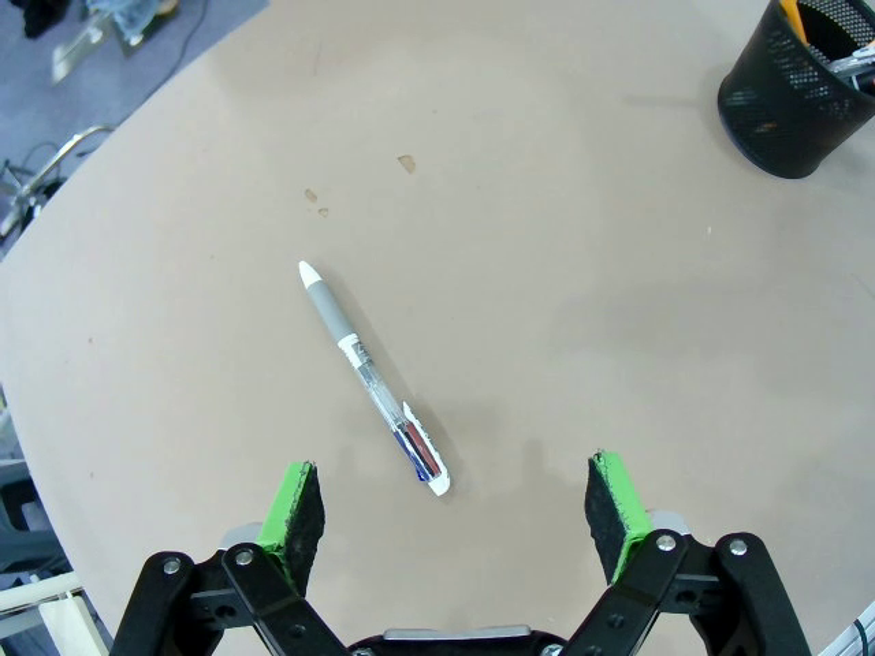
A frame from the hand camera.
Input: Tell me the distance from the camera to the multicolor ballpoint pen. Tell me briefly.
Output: Looks like 24.0 centimetres.
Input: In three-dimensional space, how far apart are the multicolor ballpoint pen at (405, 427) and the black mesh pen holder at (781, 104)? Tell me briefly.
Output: Somewhere around 25.2 centimetres.
